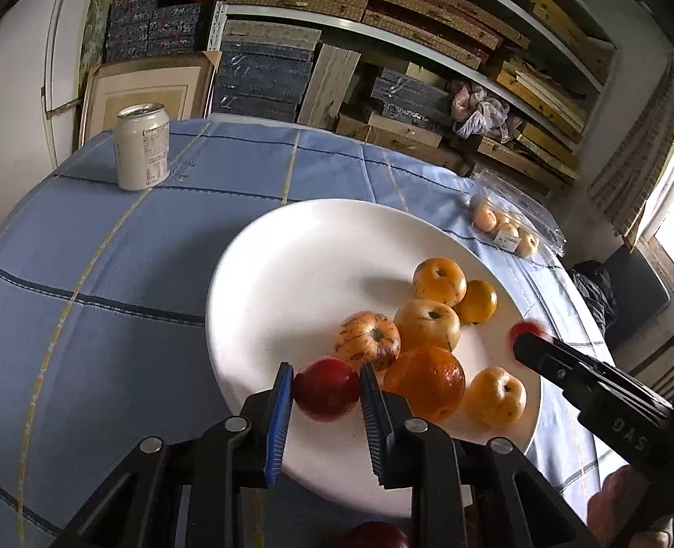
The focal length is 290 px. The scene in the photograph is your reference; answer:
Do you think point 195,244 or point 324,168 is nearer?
point 195,244

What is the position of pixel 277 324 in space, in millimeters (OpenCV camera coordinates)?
(-38, 32, 180)

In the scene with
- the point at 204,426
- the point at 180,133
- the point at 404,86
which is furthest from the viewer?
the point at 404,86

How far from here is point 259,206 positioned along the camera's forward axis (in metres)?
0.282

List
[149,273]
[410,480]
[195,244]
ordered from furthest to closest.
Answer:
[195,244] > [149,273] > [410,480]

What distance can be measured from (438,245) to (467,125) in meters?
1.056

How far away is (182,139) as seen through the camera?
0.357 metres

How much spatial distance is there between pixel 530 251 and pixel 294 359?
0.415 m

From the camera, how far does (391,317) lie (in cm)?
21.6

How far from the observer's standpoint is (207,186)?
284 millimetres

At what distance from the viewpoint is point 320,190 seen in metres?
0.340

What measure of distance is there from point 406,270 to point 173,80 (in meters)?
1.175

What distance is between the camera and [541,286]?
358 millimetres

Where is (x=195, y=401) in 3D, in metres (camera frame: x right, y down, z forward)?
(-0.081, 0.071, 0.137)

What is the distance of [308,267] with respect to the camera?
222 mm

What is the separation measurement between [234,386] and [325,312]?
0.095m

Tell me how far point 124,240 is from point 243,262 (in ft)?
0.423

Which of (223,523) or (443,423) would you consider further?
(443,423)

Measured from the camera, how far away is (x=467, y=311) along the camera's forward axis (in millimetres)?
223

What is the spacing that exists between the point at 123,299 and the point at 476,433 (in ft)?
0.880

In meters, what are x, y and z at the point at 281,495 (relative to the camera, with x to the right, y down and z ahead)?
(-0.028, 0.115, 0.115)

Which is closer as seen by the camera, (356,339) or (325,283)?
(356,339)

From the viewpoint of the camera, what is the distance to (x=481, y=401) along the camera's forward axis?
157mm
